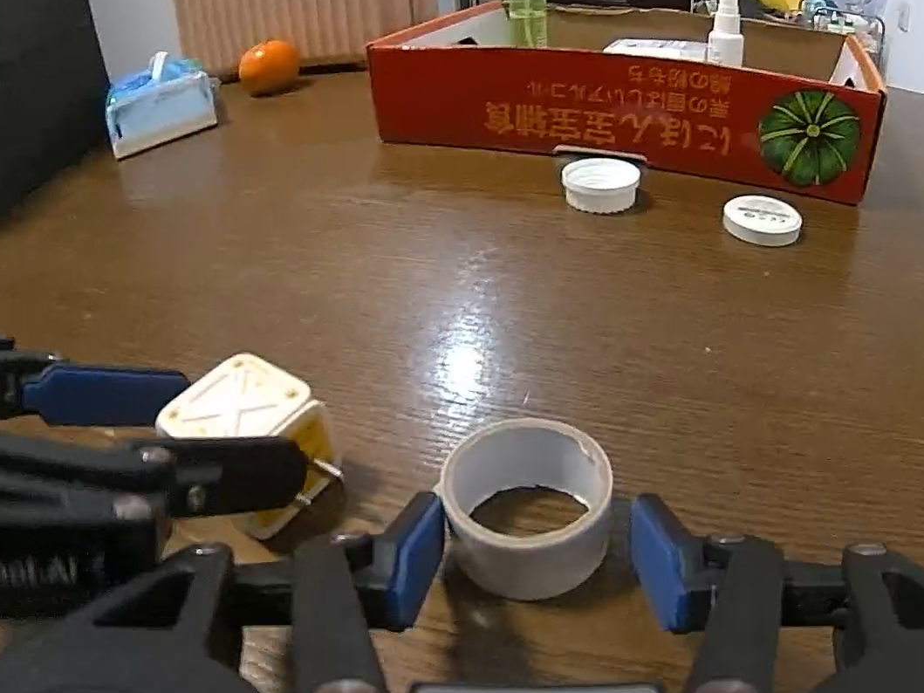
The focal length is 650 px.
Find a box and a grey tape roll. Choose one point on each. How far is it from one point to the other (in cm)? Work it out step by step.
Box: pixel (791, 120), depth ≈ 33.0 cm
Grey tape roll: pixel (525, 450), depth ≈ 17.6 cm
Gap across the image ≈ 21.4 cm
Depth gap = 33.0 - 17.6 = 15.4 cm
Distance = √(gap across the image² + depth gap²) = √(21.4² + 15.4²) = 26.4 cm
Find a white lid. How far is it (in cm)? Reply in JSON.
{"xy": [757, 218], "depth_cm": 31.0}
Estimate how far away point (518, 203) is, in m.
0.35
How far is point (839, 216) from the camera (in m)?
0.34
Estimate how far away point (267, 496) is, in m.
0.14
